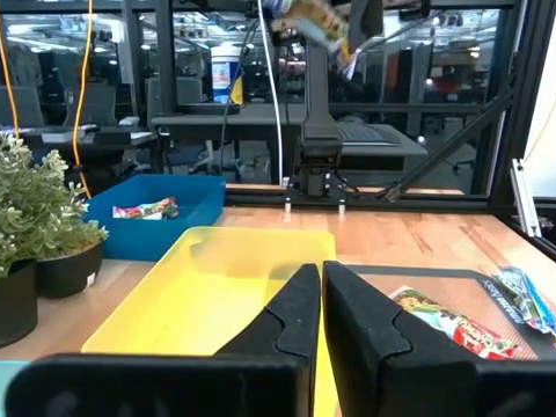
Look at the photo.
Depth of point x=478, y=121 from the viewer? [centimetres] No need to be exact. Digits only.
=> 71
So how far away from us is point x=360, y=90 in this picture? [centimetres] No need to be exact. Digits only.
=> 292
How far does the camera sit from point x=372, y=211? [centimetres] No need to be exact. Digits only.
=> 76
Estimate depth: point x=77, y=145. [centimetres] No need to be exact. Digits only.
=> 206
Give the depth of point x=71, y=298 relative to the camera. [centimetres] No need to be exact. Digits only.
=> 46
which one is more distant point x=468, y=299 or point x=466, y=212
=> point x=466, y=212
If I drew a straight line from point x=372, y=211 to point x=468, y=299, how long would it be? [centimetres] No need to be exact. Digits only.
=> 33
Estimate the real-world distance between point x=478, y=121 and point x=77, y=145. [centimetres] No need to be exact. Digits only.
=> 202
